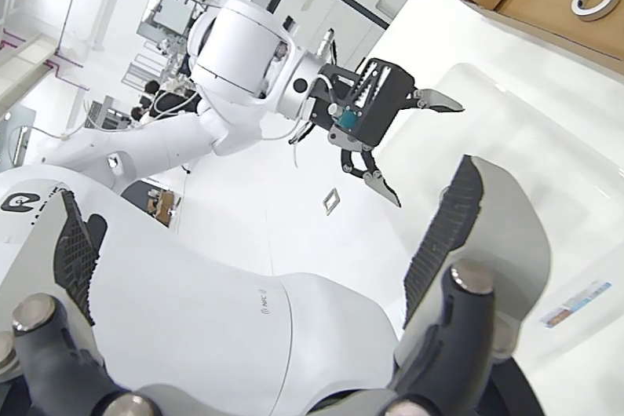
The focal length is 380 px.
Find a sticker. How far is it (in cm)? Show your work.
Position in the image: (583, 297)
Opposite edges: (545, 324), (607, 281)
Apparent size = √((607 - 545)² + (324 - 281)²) = 75 px
True size ≈ 6.9 cm
Distance from the camera = focal length × true size / apparent size = 380 × 6.9 / 75 = 35.0 cm
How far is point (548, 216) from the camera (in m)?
0.390
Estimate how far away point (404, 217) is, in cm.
59.7
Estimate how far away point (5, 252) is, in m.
0.334
